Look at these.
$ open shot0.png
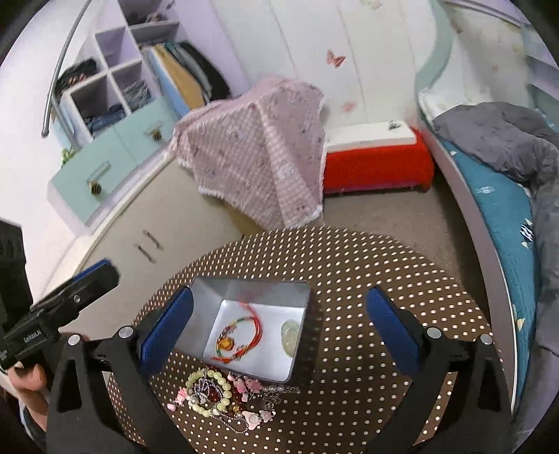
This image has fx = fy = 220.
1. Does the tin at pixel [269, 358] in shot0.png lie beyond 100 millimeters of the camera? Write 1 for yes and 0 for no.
1
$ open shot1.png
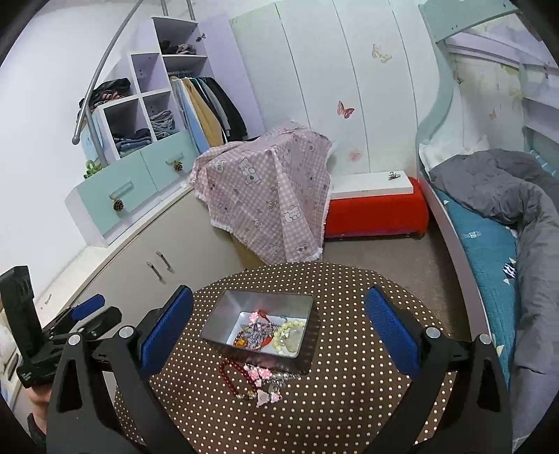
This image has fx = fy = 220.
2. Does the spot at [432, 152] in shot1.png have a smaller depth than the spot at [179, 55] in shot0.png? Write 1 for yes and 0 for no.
0
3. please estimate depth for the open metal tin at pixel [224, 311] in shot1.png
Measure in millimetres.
312
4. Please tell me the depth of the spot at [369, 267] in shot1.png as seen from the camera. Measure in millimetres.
1237
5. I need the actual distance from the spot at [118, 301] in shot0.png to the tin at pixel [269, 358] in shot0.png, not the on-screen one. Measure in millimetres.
715
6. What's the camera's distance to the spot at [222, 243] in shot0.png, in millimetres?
1195
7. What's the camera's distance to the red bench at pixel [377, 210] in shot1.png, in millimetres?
1260
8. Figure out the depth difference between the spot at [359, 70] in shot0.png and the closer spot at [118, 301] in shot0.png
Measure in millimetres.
418
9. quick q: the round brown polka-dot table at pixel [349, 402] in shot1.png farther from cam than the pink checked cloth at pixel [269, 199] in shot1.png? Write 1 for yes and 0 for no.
0
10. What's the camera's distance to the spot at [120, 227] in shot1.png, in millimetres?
754
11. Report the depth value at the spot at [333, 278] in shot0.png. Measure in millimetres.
253
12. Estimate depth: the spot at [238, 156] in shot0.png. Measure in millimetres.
896
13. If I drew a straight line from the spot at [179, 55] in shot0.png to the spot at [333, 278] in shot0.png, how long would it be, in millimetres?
1376
